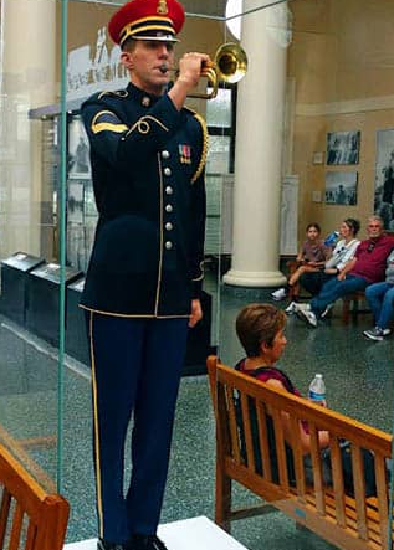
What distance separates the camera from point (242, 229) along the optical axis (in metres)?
3.13

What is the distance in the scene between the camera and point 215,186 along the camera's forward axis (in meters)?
2.88

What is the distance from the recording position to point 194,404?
3994mm

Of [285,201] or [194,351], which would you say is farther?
[194,351]

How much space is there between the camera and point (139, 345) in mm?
2285

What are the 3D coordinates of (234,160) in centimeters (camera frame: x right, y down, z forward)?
(14, -44, 314)

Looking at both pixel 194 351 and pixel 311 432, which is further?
pixel 194 351

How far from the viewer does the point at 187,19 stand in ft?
8.46

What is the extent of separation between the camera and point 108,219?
220 cm

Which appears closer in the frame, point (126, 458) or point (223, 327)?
point (126, 458)

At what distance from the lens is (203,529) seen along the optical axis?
2748 mm

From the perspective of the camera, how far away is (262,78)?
9.17 feet

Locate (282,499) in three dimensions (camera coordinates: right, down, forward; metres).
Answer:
(0.29, 0.76, 2.77)

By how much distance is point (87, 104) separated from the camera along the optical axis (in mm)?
2123

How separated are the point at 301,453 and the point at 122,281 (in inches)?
33.4

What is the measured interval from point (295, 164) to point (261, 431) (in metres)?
0.94

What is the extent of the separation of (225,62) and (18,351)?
3.78 ft

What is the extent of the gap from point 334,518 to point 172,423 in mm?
612

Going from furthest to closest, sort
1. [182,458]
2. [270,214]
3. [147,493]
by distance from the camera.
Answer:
1. [182,458]
2. [270,214]
3. [147,493]

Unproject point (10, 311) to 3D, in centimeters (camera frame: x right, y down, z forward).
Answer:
(-60, 12, 261)

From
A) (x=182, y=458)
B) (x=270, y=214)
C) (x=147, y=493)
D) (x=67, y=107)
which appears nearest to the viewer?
(x=67, y=107)

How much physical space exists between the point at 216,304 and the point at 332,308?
460 millimetres

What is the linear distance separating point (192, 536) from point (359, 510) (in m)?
0.59
